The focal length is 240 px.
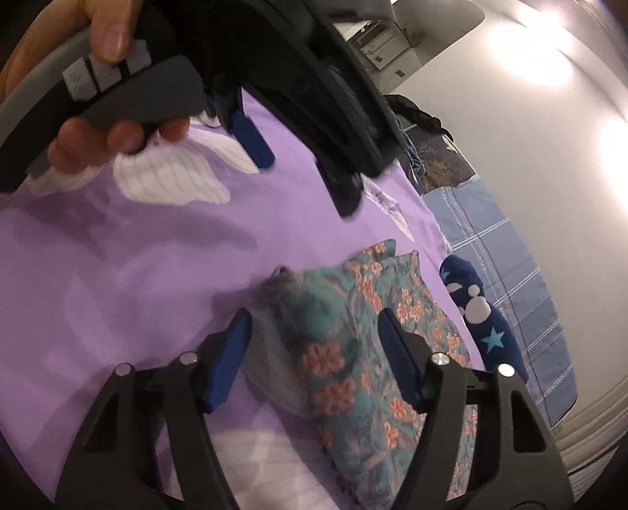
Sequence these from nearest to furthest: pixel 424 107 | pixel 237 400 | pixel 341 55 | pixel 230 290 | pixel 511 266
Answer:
pixel 341 55 < pixel 237 400 < pixel 230 290 < pixel 511 266 < pixel 424 107

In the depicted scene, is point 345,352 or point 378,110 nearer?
point 378,110

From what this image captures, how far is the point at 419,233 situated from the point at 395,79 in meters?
3.51

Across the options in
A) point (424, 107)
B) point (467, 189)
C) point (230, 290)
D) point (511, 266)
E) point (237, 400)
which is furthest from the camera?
point (424, 107)

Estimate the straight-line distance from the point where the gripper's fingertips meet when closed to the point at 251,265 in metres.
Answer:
0.05

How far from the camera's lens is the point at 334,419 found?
0.10 m

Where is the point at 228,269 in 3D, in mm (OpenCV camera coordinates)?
(-48, 11, 129)

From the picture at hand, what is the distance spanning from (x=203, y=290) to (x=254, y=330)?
0.108 ft

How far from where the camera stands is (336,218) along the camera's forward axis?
25.8 cm

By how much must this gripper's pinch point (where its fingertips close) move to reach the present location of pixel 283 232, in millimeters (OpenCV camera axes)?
(-25, -49, 52)

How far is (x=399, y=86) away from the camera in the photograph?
1.55 metres

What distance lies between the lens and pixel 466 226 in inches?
36.58

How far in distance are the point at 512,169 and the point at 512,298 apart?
2.534 ft

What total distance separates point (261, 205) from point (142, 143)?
120mm

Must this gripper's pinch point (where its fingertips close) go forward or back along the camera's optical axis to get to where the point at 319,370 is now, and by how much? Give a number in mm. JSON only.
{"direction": "back", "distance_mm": 26}

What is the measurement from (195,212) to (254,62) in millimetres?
97

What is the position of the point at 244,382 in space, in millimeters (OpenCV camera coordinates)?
(-33, 63, 97)

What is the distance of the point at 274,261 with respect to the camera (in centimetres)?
15.8

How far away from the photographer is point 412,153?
1067 millimetres

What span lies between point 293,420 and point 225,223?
0.401 ft

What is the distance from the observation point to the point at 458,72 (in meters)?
1.21

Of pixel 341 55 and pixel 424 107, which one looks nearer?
pixel 341 55

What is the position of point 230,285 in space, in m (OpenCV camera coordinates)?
(-0.045, 0.020, 0.124)

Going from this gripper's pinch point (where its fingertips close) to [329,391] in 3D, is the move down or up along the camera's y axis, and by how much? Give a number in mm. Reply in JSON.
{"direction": "down", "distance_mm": 31}

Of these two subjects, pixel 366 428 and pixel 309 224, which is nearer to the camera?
pixel 366 428

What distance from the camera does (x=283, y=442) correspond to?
8.8 centimetres

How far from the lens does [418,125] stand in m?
1.22
